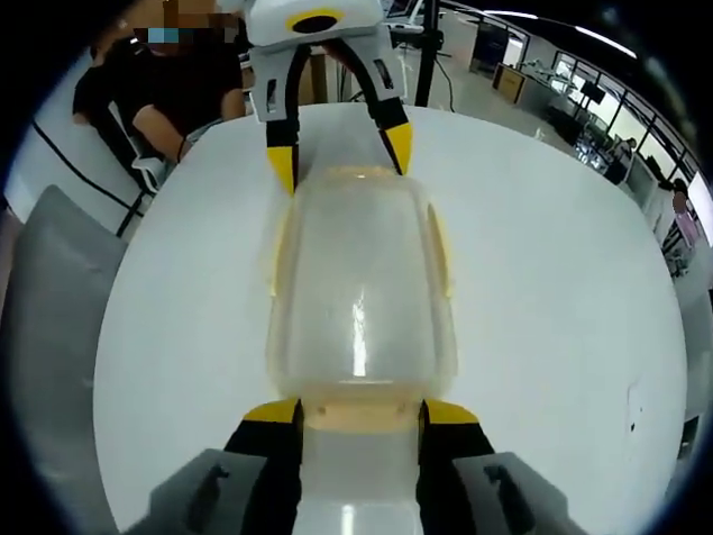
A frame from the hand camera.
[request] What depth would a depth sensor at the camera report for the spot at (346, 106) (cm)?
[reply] 31.8 centimetres
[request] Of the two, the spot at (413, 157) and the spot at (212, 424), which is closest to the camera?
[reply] the spot at (212, 424)
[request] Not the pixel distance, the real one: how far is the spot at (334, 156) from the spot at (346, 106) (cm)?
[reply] 16.6 centimetres
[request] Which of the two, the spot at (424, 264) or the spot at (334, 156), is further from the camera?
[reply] the spot at (334, 156)
